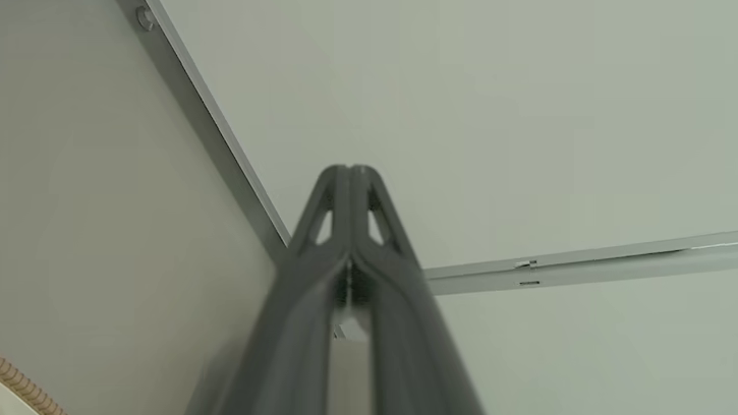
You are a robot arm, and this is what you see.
**Quick one: the point at column 720, row 181 or the point at column 21, row 65, which is farther out from the camera?**
the point at column 720, row 181

**Please tell me whether the point at column 366, row 153 or the point at column 73, row 150 is farther from the camera.**
the point at column 366, row 153

**Work out how far the point at column 641, row 365 is from the camera's viewpoint. (in centimeters)**
around 100.3 centimetres

